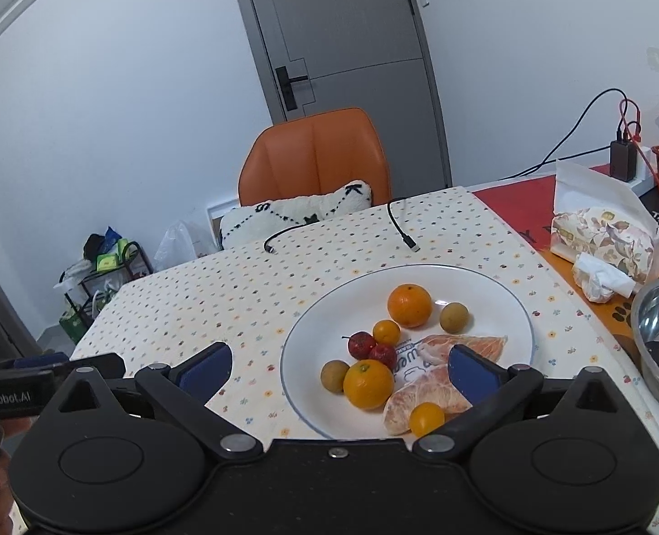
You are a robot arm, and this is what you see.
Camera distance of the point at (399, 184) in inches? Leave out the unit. 71.7
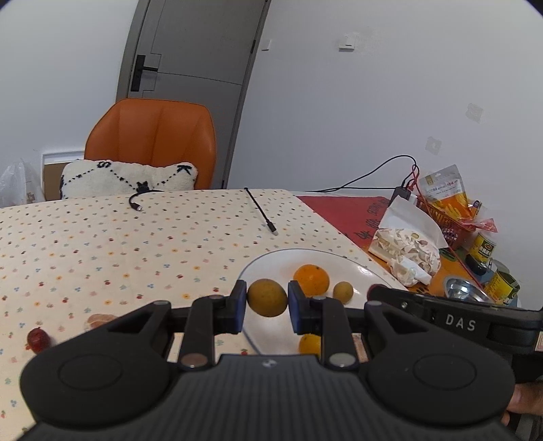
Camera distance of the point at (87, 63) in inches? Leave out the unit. 36.8
